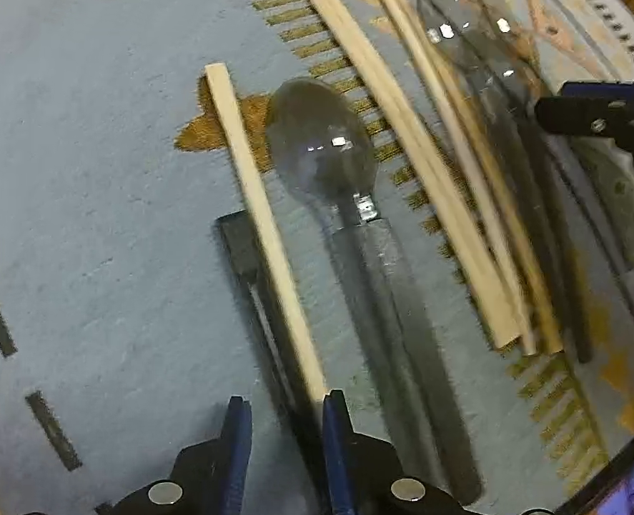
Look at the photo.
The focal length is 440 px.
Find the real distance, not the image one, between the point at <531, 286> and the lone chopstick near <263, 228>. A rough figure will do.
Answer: 11 centimeters
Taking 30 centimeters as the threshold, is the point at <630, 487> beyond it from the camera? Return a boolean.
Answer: false
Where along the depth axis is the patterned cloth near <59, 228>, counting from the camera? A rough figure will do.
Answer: 13 centimeters
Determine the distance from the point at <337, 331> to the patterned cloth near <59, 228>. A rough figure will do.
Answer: 10 centimeters
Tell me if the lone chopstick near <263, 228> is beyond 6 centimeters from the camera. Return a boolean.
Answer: true
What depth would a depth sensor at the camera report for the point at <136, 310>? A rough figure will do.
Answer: 13 centimeters
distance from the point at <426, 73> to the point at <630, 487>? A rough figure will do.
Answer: 22 centimeters
